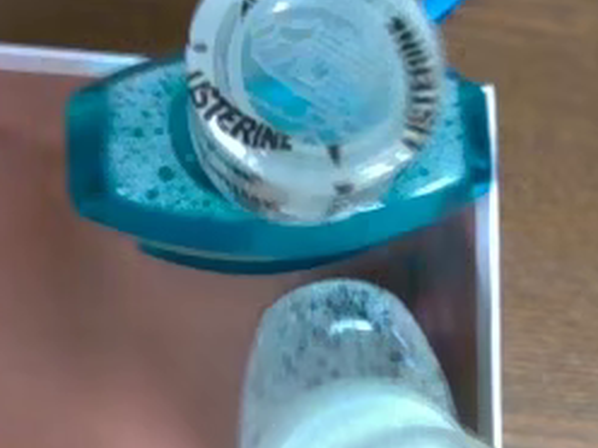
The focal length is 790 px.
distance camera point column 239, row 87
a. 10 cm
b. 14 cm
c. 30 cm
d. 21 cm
a

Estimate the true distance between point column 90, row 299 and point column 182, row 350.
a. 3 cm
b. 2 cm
a

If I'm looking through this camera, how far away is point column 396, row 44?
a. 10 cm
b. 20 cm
a

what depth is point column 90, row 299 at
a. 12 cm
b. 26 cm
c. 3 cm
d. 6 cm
b

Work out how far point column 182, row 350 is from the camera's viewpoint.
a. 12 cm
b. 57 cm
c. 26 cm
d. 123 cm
c

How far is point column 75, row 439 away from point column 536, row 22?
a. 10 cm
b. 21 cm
b

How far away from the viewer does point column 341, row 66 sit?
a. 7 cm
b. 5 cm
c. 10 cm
c

